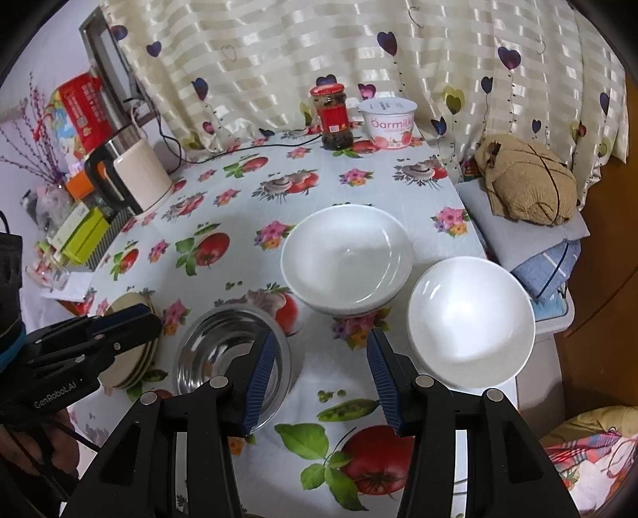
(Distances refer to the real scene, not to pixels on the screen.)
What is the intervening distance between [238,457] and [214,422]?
0.607ft

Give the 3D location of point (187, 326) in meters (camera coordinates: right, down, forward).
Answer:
(-0.167, 0.071, 0.276)

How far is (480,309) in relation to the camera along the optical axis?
7.18 inches

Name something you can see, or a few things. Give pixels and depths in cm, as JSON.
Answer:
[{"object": "smaller white bowl", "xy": [471, 321], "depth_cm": 18.8}]

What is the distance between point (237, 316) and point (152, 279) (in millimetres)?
239

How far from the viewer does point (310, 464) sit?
6.44 inches

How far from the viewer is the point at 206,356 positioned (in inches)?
8.99

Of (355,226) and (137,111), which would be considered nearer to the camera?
(355,226)

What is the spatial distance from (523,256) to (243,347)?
1.868ft

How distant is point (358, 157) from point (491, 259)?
0.41 meters

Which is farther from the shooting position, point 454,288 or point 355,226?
point 355,226

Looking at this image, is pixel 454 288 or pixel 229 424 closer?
pixel 229 424

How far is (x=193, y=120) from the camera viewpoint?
511 mm

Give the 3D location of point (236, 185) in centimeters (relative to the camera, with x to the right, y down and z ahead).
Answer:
(-16.6, -17.3, 45.5)

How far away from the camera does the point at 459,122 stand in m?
0.45

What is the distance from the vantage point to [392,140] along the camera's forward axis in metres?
0.40

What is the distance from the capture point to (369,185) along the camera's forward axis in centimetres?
35.9

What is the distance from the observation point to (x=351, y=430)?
0.578ft
